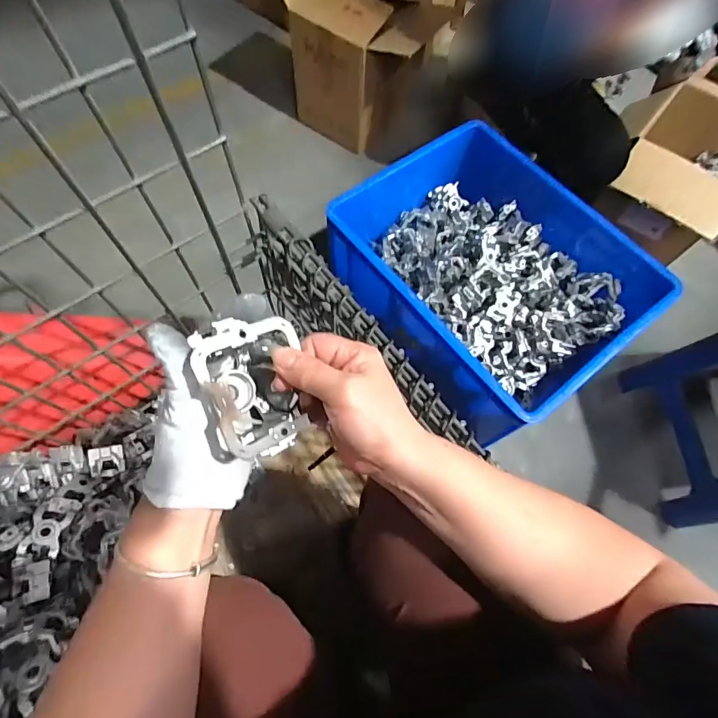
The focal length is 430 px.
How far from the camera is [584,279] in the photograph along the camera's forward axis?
835 mm

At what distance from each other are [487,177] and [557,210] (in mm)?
175

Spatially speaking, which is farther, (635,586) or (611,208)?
(611,208)

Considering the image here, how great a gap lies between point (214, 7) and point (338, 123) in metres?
0.768

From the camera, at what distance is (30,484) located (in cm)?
59.0

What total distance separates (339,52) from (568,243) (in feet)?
2.302

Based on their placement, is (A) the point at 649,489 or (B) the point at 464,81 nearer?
(A) the point at 649,489

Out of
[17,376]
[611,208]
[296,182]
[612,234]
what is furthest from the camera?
[296,182]

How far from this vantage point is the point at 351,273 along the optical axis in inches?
33.51

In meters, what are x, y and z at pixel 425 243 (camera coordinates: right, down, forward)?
(0.144, -0.251, 0.919)

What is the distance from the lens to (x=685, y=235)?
3.053ft

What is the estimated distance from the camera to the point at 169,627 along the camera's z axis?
0.256 meters

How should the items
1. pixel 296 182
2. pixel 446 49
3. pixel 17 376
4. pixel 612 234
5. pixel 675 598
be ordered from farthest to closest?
pixel 446 49 > pixel 296 182 > pixel 612 234 > pixel 17 376 > pixel 675 598

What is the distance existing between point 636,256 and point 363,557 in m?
0.741

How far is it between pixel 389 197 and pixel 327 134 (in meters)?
0.474

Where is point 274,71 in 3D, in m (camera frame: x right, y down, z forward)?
(-0.304, -1.042, 1.540)

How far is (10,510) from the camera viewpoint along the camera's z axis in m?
0.554

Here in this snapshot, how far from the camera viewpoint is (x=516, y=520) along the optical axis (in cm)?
27.7

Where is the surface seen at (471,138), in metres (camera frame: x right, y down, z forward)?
(0.241, -0.472, 0.909)

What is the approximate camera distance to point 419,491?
0.280 m

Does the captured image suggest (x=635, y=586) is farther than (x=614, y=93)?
No

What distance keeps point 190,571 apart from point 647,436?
3.127 feet

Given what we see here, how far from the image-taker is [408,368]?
0.445 metres
